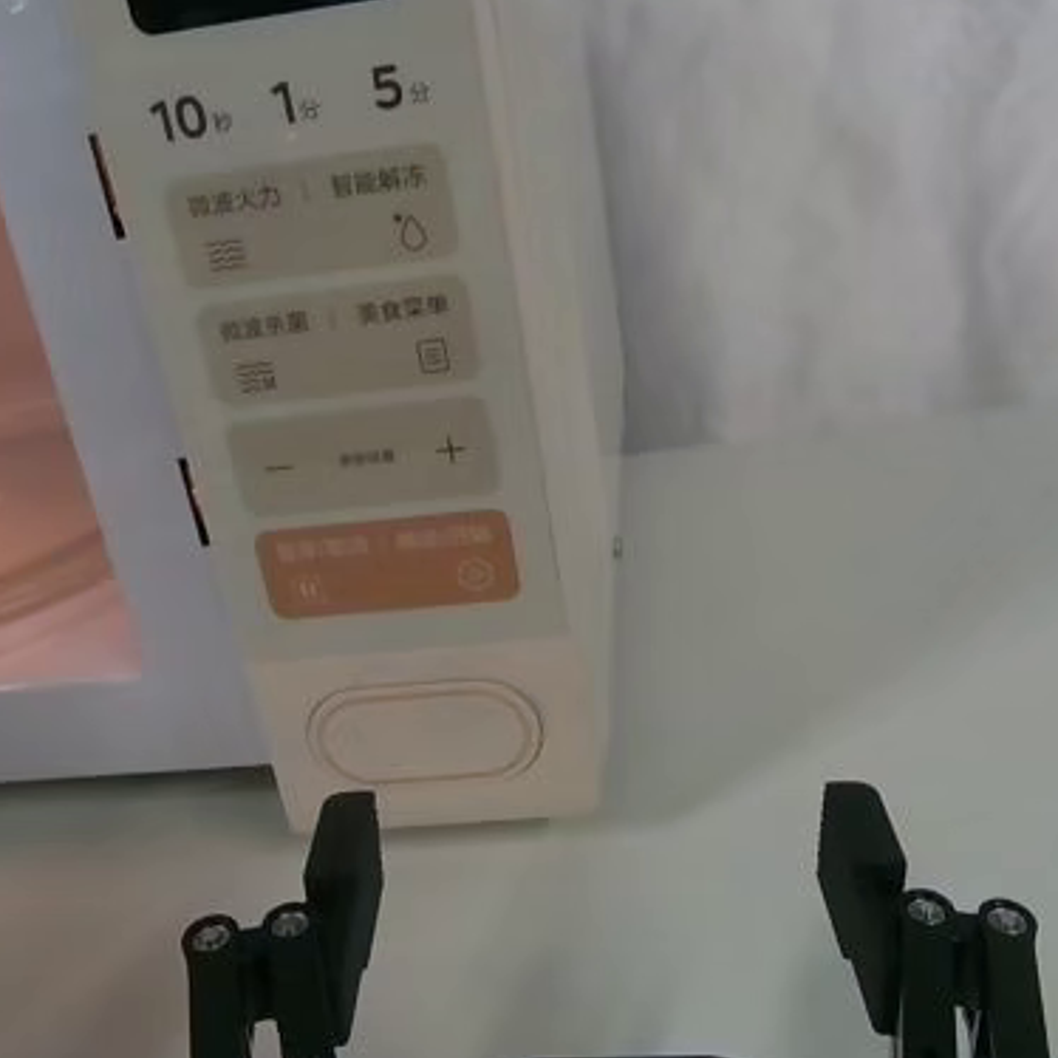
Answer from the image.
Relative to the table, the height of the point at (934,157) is 105 millimetres.
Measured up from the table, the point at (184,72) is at 198 millimetres.
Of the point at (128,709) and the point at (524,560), the point at (524,560) is higher.
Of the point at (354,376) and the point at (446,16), the point at (446,16) is higher.
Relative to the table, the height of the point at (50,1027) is 0 millimetres.
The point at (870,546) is 0 millimetres above the table.
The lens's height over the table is 201 millimetres.
